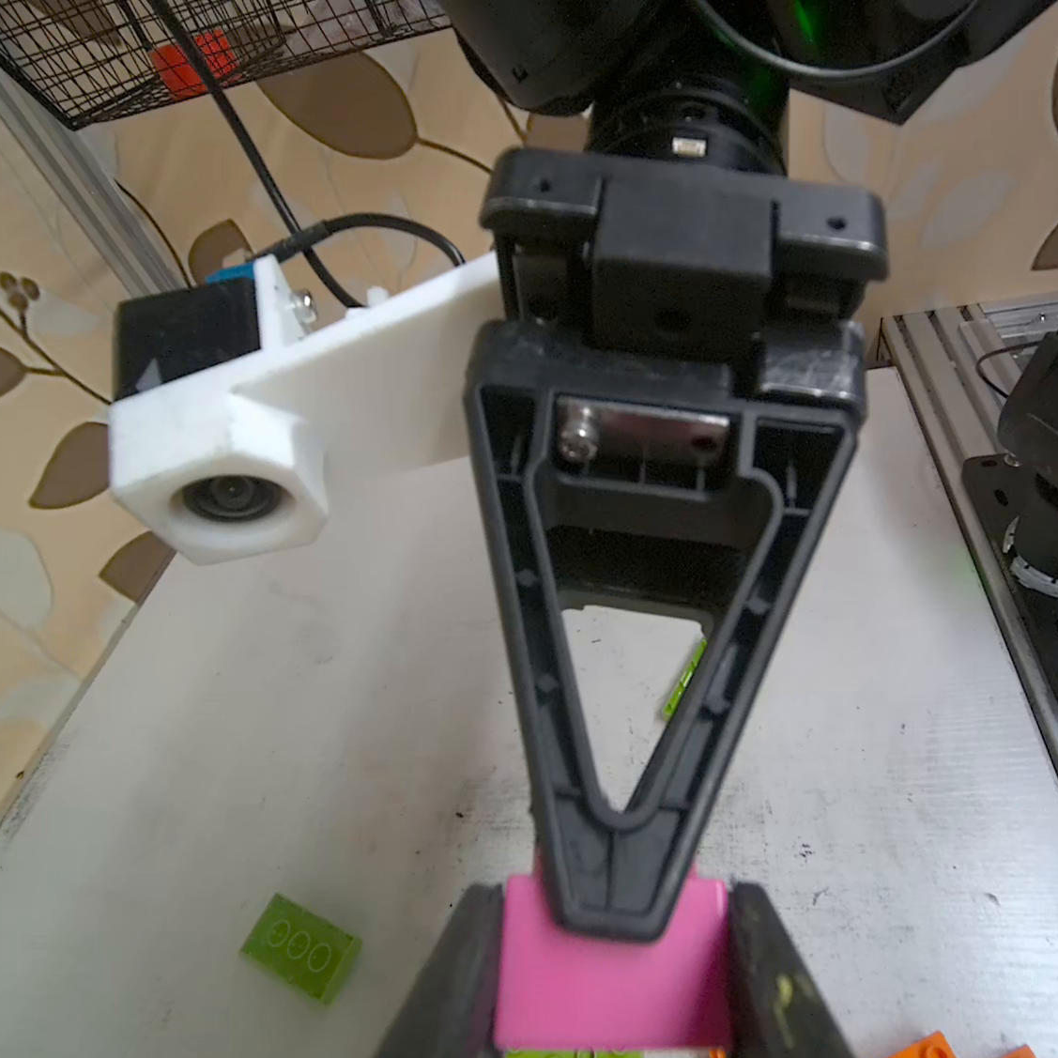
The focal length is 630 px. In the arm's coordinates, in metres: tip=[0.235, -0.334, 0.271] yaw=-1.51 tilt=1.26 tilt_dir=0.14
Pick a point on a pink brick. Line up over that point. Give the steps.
Pink brick: at (611, 987)
Going straight down, the gripper lands at: (614, 917)
Error right in the image ≈ 0.001 m
Error up in the image ≈ -0.010 m
Image right, in the arm's axes = (cos(yaw), sin(yaw)) = (cos(-1.51), sin(-1.51)) = (0.061, -0.998)
Image up, in the arm's axes = (-sin(yaw), cos(yaw)) = (0.998, 0.061)
Move = error right × image right + error up × image up = 0.001 × (0.061, -0.998) + (-0.010) × (0.998, 0.061) = (-0.010, -0.002) m
New position = tip + move = (0.235, -0.334) + (-0.010, -0.002) = (0.225, -0.336) m
Length of the move = √((-0.010)² + (-0.002)²) = 0.010 m
Lined up before the move (within 0.02 m)? 0.010 < 0.02, so yes
